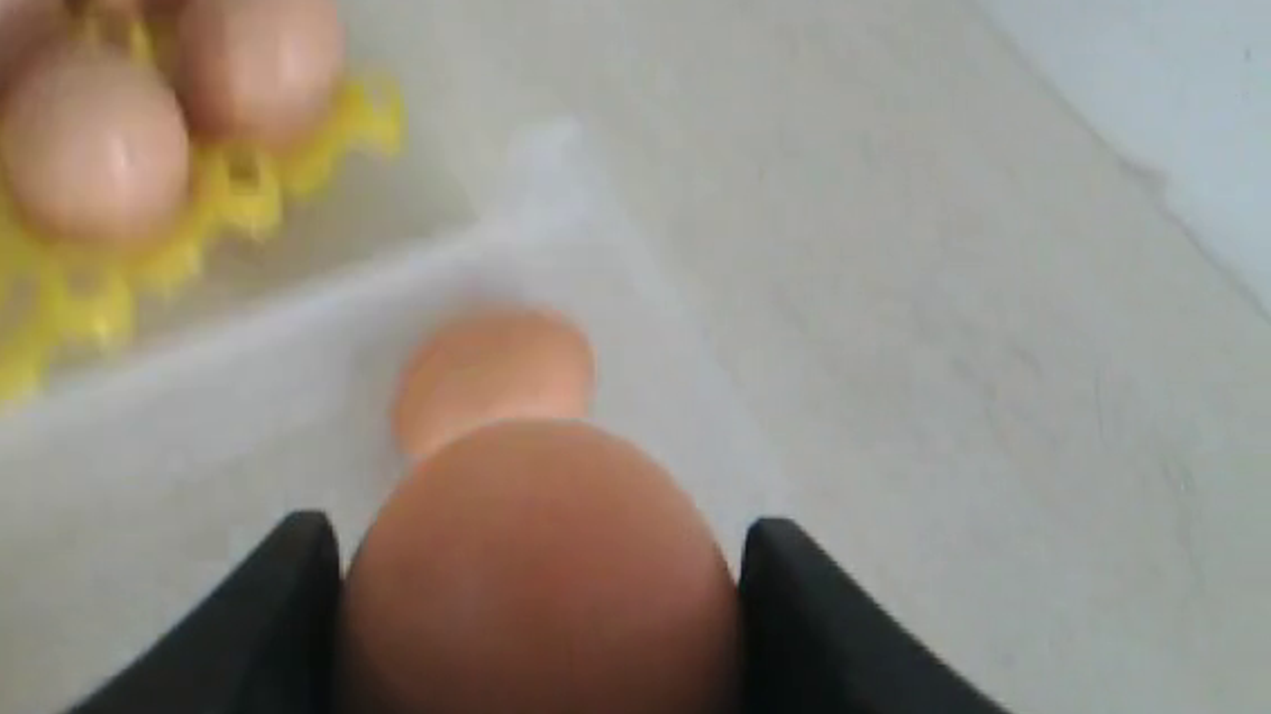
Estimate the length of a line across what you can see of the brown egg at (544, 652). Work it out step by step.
Real span ≈ 3.7 cm
Opposite edges: (337, 652), (739, 652)
Span in pixels = 739 - 337 = 402 px
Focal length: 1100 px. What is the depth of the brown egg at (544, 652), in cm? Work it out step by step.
Depth = focal length × real span / span in pixels = 1100 × 3.7 / 402 = 10.1 cm
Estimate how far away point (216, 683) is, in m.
0.083
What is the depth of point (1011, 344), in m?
0.399
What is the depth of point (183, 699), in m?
0.080
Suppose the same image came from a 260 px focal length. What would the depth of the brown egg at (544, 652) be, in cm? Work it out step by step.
Depth = focal length × real span / span in pixels = 260 × 3.7 / 402 = 2.4 cm
